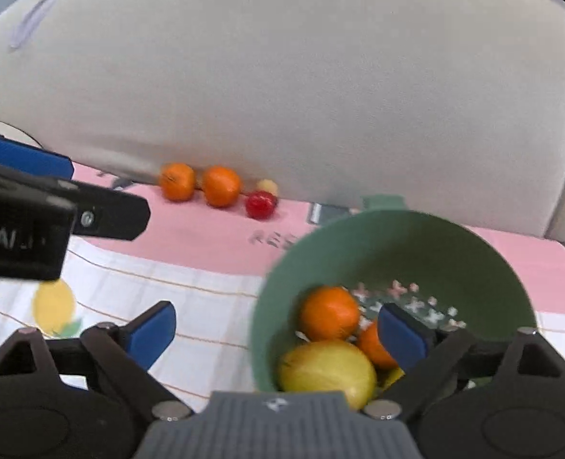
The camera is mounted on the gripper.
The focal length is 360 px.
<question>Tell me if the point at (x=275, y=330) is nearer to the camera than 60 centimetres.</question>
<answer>Yes</answer>
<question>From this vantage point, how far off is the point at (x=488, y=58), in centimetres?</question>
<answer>The point at (x=488, y=58) lies at roughly 29.9 centimetres from the camera.</answer>
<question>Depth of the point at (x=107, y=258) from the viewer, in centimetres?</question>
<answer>The point at (x=107, y=258) appears at a camera distance of 35.3 centimetres.</answer>
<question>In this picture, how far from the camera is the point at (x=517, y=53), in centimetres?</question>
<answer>The point at (x=517, y=53) has a depth from the camera of 28.9 centimetres.</answer>
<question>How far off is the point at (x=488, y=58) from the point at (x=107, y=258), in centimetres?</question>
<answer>Between the point at (x=107, y=258) and the point at (x=488, y=58), the distance is 45.7 centimetres.</answer>
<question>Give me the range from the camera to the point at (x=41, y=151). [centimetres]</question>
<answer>The distance between the lens and the point at (x=41, y=151) is 14.7 centimetres.</answer>
